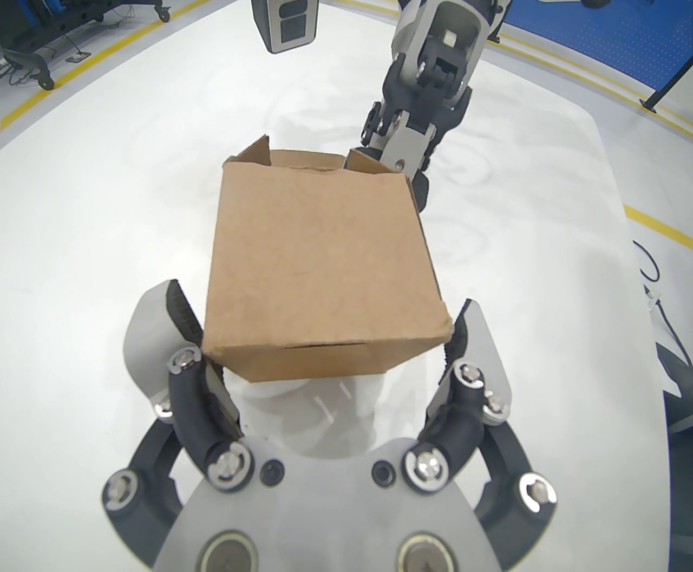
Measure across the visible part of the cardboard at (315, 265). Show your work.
Real size ≈ 8.1 cm
Endpoints: (213, 253), (435, 279)
Size in pixels = sqrt((435 - 213)^2 + (279 - 253)^2) = 224 px
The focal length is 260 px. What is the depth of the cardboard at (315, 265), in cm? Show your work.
Distance = focal length * real size / size in pixels = 260 * 8.1 / 224 = 9.4 cm
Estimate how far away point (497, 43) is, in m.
2.014
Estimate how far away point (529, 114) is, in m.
0.334
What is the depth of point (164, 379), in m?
0.079
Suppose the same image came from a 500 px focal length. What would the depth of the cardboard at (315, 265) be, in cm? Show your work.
Distance = focal length * real size / size in pixels = 500 * 8.1 / 224 = 18.1 cm
